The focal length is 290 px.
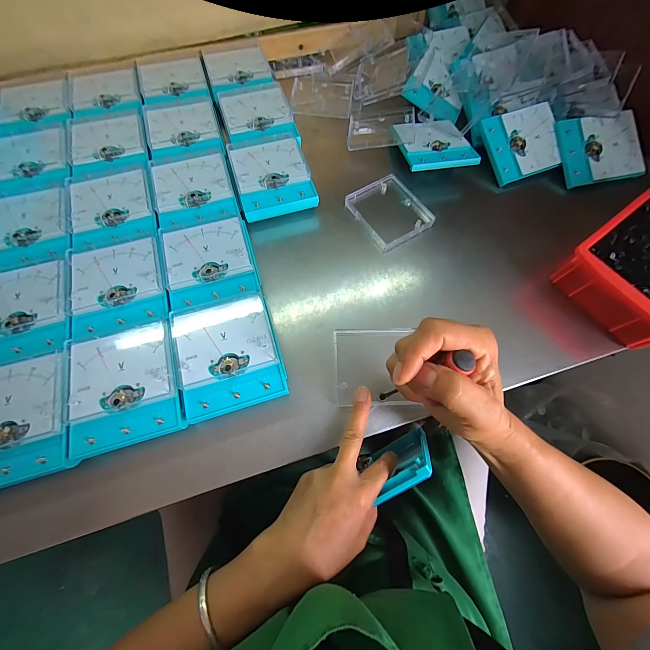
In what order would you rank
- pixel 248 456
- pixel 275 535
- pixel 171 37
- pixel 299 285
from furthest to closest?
1. pixel 171 37
2. pixel 299 285
3. pixel 248 456
4. pixel 275 535

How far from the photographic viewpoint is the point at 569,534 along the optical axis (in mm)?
226

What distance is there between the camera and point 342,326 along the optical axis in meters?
0.347

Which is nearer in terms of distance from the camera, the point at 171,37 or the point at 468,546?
the point at 468,546

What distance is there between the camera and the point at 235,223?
36.0 cm

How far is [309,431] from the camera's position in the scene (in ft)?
1.007

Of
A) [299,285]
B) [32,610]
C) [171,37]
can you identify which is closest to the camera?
[299,285]

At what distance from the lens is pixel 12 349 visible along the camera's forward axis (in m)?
0.301

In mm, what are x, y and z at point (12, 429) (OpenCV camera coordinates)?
(-286, 96, 269)

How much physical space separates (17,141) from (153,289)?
32.0cm

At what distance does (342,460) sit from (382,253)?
0.253 meters

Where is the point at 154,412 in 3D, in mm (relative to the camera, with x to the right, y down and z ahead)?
(-162, 84, 280)

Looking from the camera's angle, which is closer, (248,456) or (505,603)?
(248,456)

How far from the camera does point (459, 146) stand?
0.419 m

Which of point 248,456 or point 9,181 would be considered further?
point 9,181

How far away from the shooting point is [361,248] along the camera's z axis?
0.387 meters

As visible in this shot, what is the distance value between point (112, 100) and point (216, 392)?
0.474 metres

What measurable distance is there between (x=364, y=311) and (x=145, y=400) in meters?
0.249

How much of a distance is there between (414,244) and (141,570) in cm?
116.3

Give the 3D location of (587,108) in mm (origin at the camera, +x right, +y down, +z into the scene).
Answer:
(390, -321, 436)

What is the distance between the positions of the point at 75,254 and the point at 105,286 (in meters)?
0.060

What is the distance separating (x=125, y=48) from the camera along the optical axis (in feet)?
1.541

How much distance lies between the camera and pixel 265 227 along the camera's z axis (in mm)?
402
